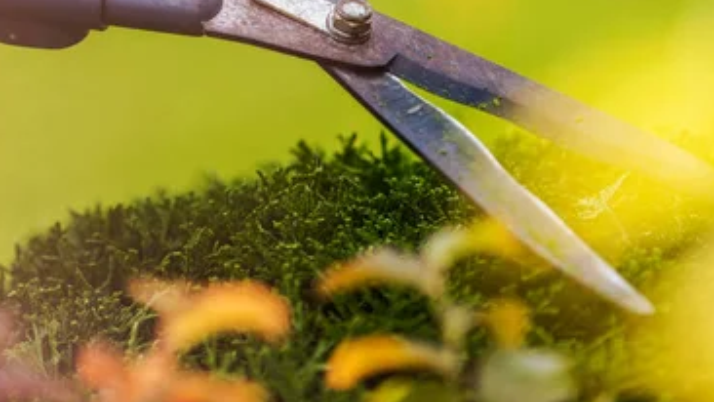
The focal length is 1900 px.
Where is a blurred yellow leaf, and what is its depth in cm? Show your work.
Position in the image: (213, 311)
Opposite edges: (131, 293), (287, 315)
Apparent span = sqrt((287 - 131)^2 + (315 - 293)^2) = 158 px
True span ≈ 6.5 cm
Depth = focal length * true span / apparent span = 1900 * 6.5 / 158 = 78.2 cm
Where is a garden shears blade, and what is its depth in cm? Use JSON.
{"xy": [465, 82], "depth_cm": 81.9}
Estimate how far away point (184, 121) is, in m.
1.253
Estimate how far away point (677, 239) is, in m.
0.815
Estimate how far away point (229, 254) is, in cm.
83.5
